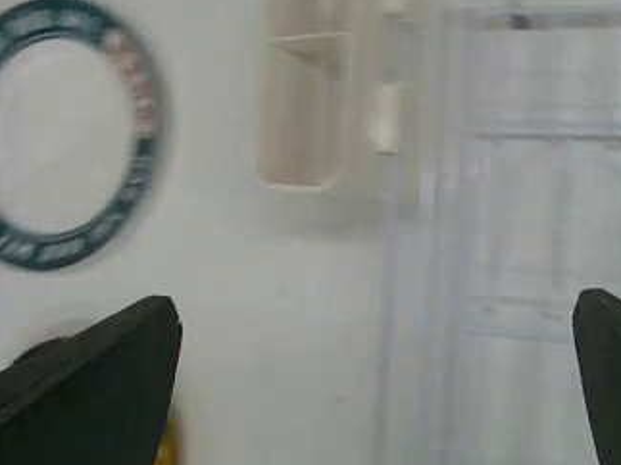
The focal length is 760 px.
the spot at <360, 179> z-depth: 30.7 cm.
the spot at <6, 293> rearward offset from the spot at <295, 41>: 23.3 cm.
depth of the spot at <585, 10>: 39.8 cm.
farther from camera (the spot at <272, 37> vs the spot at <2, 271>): The spot at <2, 271>.
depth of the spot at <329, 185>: 29.3 cm.
